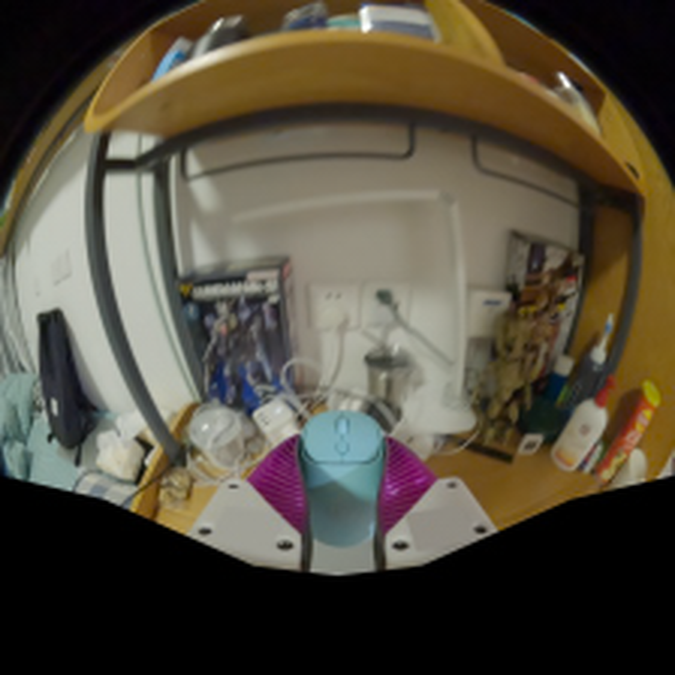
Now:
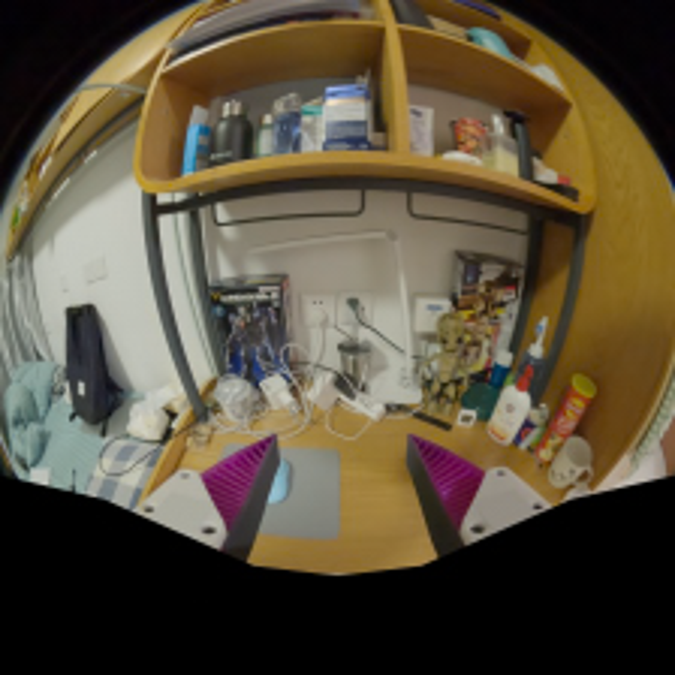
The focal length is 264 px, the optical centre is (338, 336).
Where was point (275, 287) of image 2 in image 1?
[272, 273]
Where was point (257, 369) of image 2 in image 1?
[249, 393]
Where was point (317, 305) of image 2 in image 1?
[333, 300]
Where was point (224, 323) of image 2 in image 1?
[200, 329]
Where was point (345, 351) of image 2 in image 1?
[373, 365]
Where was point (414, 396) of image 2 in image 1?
[466, 421]
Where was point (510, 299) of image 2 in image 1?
[571, 293]
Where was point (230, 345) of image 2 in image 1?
[210, 359]
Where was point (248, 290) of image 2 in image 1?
[232, 279]
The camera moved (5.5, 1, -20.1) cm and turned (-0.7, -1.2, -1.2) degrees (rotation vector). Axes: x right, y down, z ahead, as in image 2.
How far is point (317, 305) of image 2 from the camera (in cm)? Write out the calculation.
Same point in image 1: (333, 300)
Lens distortion: small
Corrected for the turn = (333, 300) rotated by (0.7, 1.2, 1.2) degrees = (339, 297)
Disparity in x = 339 - 317 = 22 px
Pixels from centre = 339 - 338 = 1 px
Depth = (focal length * move right - pixels from centre * move ahead) / disparity = (264 * 5.5 - 1 * (-20.1)) / 22 = (1452 - (-20.1)) / 22 = 1472.1 / 22 = 66.9 cm
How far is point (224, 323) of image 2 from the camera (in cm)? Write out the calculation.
Same point in image 1: (200, 329)
Lens distortion: too large to triangulate
Depth by eye ≈ 61.7 cm
